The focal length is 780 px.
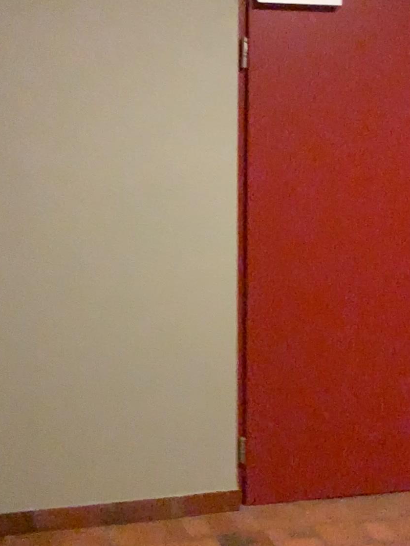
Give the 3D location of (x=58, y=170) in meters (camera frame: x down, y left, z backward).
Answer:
(-0.39, 0.56, -2.98)

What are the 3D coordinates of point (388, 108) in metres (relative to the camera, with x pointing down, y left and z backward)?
(-0.69, -0.77, -3.29)

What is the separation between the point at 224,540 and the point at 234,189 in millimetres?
1399

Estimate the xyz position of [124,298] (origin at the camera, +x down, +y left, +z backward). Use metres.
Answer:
(0.10, 0.32, -3.10)

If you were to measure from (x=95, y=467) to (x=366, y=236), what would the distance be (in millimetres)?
1501

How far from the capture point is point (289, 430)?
11.1 feet

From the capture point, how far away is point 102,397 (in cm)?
314

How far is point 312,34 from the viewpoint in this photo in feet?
10.4

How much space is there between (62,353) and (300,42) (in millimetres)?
1564

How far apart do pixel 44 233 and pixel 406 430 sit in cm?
184

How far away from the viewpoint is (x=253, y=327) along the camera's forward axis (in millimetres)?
3278

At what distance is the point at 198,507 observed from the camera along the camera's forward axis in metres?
3.28

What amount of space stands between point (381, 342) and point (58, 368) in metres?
1.40

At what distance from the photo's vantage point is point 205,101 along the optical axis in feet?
10.1

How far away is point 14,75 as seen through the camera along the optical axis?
290cm

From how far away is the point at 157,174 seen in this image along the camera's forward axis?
307 cm

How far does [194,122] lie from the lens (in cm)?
308
